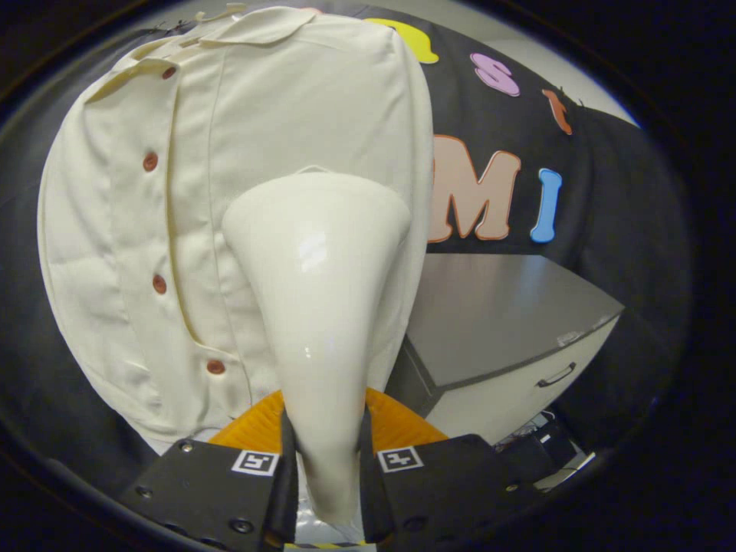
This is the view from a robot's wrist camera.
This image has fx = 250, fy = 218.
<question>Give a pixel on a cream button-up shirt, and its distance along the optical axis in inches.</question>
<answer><156, 199>, 5 in</answer>
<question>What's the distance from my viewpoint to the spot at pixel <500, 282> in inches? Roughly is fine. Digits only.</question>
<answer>16</answer>
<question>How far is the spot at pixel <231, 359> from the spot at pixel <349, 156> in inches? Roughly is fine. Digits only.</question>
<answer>8</answer>
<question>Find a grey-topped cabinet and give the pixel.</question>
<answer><508, 313></answer>
